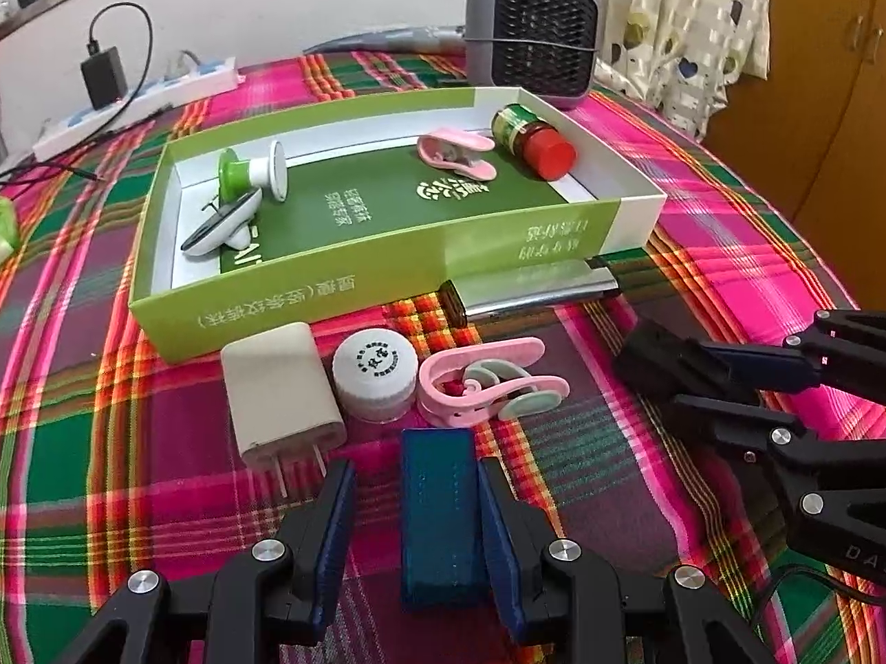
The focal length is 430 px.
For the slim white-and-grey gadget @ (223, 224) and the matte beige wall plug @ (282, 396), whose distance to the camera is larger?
the slim white-and-grey gadget
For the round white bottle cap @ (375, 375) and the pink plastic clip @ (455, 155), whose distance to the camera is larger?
the pink plastic clip
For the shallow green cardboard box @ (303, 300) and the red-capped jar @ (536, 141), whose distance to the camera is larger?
the red-capped jar
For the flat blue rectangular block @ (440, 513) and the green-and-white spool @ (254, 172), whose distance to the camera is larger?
the green-and-white spool
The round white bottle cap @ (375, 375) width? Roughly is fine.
1 inch
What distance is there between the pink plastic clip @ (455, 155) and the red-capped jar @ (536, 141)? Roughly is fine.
2 inches
